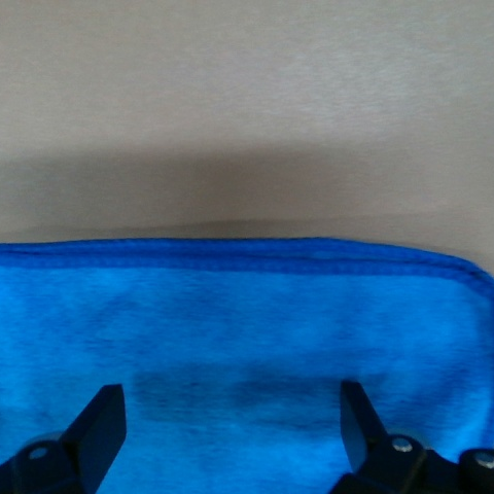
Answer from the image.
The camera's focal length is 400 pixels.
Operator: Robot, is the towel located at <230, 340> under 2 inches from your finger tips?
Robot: yes
